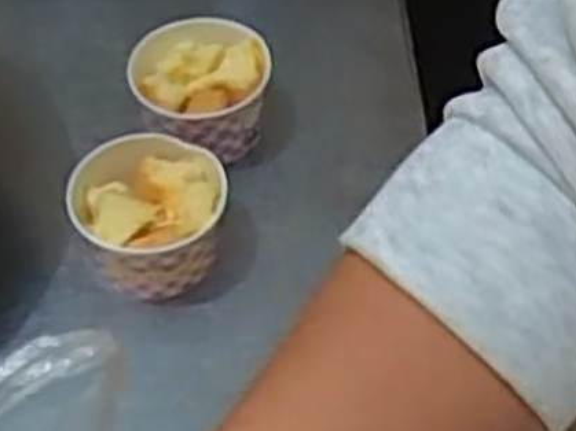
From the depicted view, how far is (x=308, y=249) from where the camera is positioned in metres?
0.600

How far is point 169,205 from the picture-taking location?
0.578 metres

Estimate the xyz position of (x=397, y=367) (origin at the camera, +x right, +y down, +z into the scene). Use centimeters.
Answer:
(3.0, 4.2, 30.2)

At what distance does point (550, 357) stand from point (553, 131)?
0.063m

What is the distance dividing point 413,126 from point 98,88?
0.204 m

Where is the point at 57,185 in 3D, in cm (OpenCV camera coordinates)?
(-14.2, -1.8, 64.9)

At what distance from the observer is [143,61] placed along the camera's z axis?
642 millimetres

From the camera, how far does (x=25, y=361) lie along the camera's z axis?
310 mm

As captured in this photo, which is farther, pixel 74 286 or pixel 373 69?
pixel 373 69

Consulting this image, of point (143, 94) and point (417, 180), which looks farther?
point (143, 94)

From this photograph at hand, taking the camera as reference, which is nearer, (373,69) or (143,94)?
(143,94)

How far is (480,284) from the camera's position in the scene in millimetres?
299

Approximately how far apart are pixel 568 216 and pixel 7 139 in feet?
1.466

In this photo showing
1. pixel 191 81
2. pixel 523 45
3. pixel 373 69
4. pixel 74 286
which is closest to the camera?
pixel 523 45

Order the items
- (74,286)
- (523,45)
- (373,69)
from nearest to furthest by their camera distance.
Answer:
1. (523,45)
2. (74,286)
3. (373,69)

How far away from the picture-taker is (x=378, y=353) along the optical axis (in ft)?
0.999

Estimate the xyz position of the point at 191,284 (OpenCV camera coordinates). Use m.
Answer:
(-0.052, 0.037, 0.573)

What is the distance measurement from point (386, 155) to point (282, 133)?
6.5 centimetres

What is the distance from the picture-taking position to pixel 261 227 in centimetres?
60.4

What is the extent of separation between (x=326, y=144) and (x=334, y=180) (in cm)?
3.1

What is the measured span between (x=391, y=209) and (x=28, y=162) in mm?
392

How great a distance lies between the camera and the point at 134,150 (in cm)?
58.5

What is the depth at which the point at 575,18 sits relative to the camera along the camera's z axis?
0.937ft
